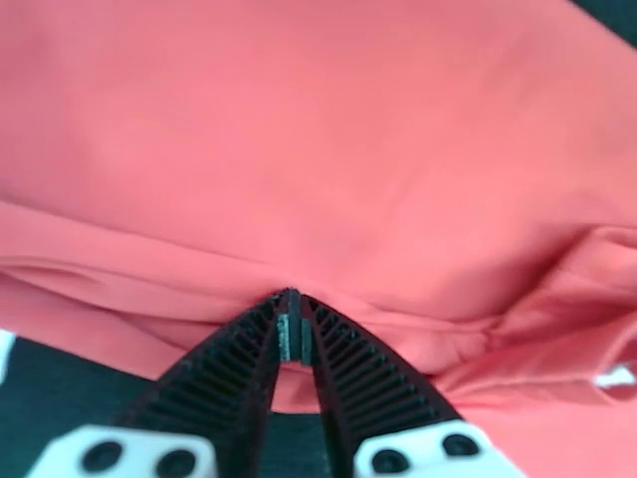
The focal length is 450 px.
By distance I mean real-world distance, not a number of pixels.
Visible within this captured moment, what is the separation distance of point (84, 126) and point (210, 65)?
38 millimetres

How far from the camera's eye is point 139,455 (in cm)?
7.2

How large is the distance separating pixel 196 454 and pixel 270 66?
98 mm

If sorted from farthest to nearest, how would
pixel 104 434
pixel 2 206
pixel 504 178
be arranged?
1. pixel 504 178
2. pixel 2 206
3. pixel 104 434

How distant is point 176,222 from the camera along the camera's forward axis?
13.1 cm

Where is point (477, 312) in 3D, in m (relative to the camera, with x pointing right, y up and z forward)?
(0.052, -0.026, 0.158)

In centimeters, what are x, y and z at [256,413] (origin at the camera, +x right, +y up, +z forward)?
(-1.5, -3.7, 9.4)

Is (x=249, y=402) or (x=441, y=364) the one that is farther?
(x=441, y=364)

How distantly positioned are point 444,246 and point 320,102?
0.06 meters

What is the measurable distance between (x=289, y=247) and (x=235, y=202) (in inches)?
0.85

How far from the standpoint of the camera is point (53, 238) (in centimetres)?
12.3

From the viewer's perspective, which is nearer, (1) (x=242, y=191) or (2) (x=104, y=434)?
(2) (x=104, y=434)

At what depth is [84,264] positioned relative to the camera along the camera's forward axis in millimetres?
126

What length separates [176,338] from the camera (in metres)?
0.14

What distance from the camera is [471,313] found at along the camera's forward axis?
6.22 inches

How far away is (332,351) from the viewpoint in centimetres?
10.6

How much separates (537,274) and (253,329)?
10.4 centimetres

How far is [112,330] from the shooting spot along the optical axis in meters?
0.14

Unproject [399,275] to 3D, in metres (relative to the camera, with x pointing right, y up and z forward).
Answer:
(0.023, -0.012, 0.149)

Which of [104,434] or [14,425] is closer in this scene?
[104,434]

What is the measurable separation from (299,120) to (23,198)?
0.08 meters

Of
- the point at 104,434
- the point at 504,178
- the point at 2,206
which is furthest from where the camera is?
the point at 504,178

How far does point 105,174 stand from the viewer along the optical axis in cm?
12.4
